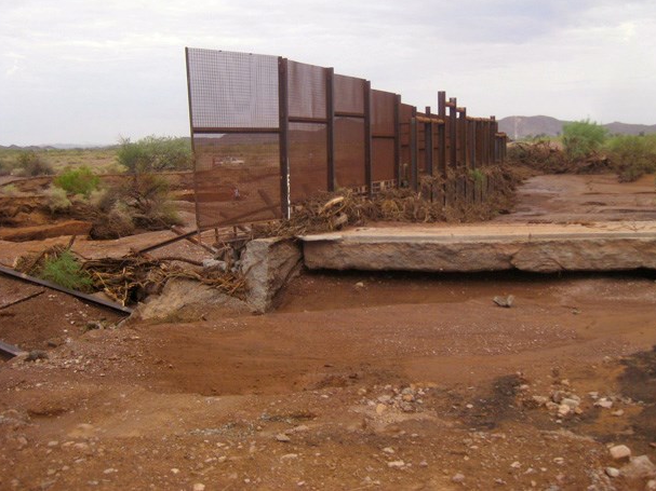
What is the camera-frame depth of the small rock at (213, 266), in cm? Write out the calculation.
Opposite edges: (202, 264), (227, 265)
True span across the line of sight ≈ 28.1 cm
Span in the image = √((227 − 202)² + (265 − 264)²) = 25 px
Focal length ≈ 730 px
Depth = focal length × true span / span in the image = 730 × 28.1 / 25 = 820.5 cm
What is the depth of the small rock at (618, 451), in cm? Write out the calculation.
Opposite edges: (608, 452), (631, 452)
True span across the line of sight ≈ 13.1 cm
Span in the image = 631 − 608 = 23 px
Depth = focal length × true span / span in the image = 730 × 13.1 / 23 = 415.8 cm
